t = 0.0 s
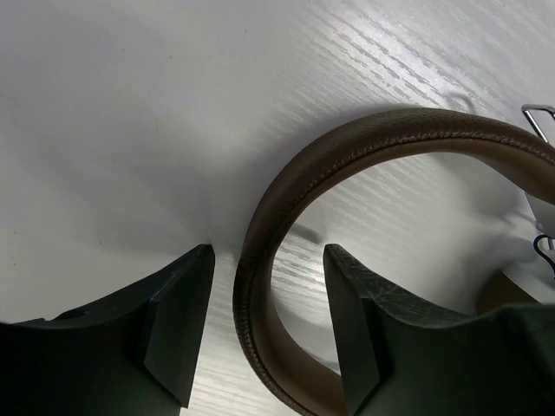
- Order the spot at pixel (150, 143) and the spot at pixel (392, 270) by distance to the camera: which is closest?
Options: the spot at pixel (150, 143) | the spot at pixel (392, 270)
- the spot at pixel (150, 143)
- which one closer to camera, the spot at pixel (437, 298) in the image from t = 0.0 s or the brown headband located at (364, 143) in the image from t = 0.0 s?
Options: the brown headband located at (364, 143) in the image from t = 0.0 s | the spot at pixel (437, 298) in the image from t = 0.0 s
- the brown headband located at (364, 143) in the image from t = 0.0 s
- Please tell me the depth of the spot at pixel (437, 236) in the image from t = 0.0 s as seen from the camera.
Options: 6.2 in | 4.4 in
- 6.2 in
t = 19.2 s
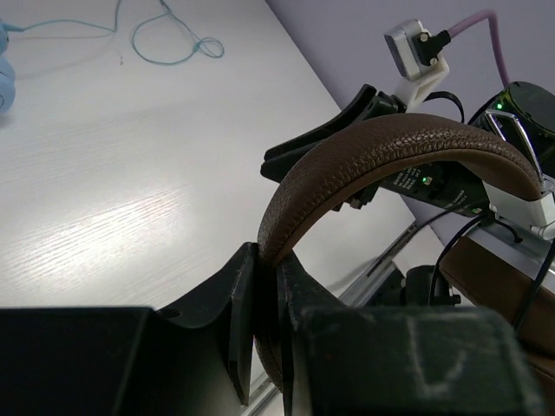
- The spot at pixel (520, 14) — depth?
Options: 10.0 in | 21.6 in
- 21.6 in
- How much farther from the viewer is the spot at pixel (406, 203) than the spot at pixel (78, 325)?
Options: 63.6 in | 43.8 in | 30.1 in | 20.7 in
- 30.1 in
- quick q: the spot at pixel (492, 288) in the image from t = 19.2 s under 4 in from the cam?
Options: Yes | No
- No
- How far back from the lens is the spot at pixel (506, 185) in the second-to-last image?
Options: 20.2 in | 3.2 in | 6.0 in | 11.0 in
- 6.0 in
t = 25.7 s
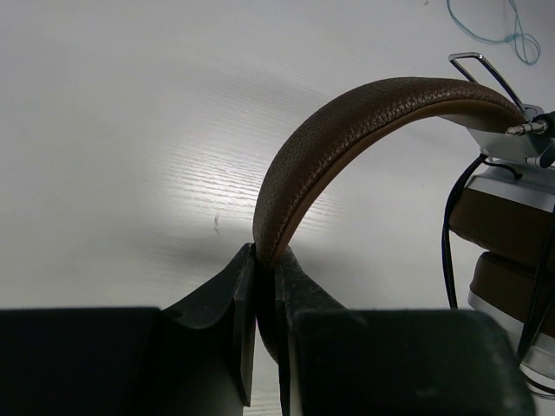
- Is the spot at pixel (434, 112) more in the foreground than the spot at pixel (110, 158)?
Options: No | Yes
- Yes
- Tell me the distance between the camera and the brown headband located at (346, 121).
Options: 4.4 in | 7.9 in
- 4.4 in
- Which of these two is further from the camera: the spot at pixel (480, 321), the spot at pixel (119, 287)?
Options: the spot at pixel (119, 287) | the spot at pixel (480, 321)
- the spot at pixel (119, 287)
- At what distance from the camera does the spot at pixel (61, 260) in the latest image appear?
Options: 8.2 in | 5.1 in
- 8.2 in
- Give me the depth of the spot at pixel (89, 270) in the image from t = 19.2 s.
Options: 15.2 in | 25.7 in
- 15.2 in
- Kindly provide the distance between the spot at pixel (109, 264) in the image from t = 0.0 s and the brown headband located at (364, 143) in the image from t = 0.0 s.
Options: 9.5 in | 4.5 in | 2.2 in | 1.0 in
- 4.5 in
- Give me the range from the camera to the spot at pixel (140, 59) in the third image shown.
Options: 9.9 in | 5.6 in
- 9.9 in
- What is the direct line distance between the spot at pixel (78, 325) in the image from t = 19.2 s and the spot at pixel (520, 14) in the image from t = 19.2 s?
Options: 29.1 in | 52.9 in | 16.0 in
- 29.1 in
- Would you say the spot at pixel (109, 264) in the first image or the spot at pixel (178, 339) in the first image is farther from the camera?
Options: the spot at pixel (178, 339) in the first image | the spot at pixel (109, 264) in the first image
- the spot at pixel (109, 264) in the first image
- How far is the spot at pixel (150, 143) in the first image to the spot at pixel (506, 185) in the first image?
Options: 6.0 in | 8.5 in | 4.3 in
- 6.0 in
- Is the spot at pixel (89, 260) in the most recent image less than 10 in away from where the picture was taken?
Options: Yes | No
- Yes
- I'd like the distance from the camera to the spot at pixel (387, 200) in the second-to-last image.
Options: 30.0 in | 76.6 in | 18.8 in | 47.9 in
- 30.0 in
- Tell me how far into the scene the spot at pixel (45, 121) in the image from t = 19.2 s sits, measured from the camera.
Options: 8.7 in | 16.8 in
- 16.8 in
